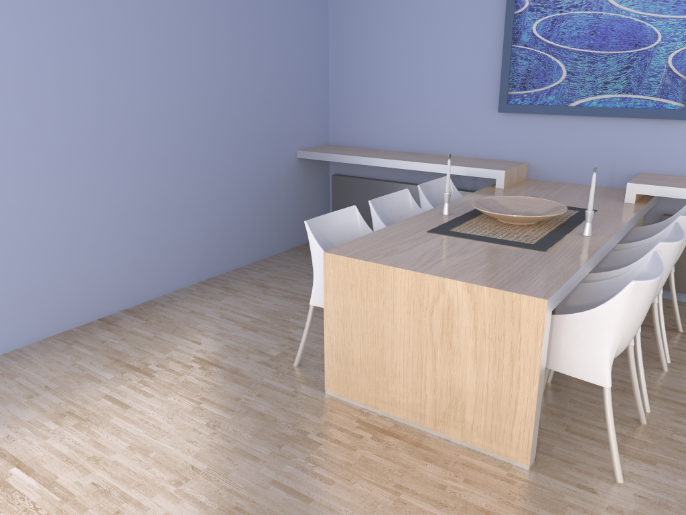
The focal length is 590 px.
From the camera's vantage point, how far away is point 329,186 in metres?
5.50

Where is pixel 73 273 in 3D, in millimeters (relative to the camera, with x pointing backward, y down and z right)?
(-3547, 98, -1610)

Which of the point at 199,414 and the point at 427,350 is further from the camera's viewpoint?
the point at 199,414

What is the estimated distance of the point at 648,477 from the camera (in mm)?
2288

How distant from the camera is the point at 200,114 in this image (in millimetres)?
4121

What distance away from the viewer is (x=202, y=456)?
2.41 meters

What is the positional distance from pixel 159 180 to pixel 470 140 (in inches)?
91.8

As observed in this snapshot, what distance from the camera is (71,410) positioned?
2.74 m

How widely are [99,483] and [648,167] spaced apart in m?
3.68

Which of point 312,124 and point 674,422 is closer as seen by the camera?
point 674,422

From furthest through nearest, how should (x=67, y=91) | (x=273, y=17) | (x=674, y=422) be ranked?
(x=273, y=17), (x=67, y=91), (x=674, y=422)

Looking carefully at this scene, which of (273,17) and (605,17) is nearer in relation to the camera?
(605,17)

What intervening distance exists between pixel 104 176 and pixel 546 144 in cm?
300

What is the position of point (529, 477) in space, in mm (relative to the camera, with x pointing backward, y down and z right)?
(-2288, 847, 718)

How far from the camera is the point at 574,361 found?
7.45 feet

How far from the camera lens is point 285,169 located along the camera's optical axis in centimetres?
495

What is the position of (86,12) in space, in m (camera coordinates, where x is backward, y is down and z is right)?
(-3.33, -1.37, -1.44)

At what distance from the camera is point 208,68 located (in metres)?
4.10

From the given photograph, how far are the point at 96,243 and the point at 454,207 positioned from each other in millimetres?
2180

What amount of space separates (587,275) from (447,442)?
1015 millimetres

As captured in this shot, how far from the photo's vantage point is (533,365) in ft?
7.23

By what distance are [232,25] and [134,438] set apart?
294 cm

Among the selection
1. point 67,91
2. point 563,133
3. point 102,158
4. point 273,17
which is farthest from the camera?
point 273,17
